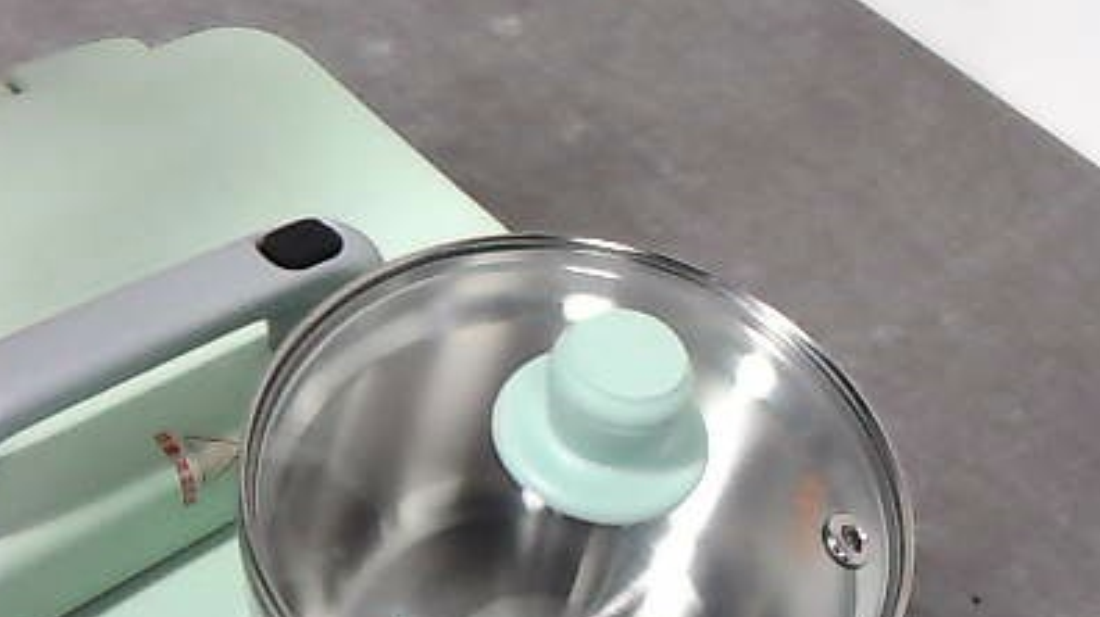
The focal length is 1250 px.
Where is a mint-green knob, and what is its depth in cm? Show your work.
Location: (598, 432)
Endpoints: (568, 330), (632, 522)
Apparent span = √((632 − 568)² + (522 − 330)²) = 202 px
True span ≈ 4.3 cm
Distance from the camera = focal length × true span / apparent span = 1250 × 4.3 / 202 = 26.6 cm
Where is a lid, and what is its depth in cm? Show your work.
Location: (573, 509)
Endpoints: (248, 447), (903, 595)
Apparent span = √((903 − 248)² + (595 − 447)²) = 672 px
True span ≈ 15.4 cm
Distance from the camera = focal length × true span / apparent span = 1250 × 15.4 / 672 = 28.6 cm
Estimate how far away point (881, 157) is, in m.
0.649
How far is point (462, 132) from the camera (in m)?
0.589
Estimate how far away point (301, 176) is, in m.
0.416
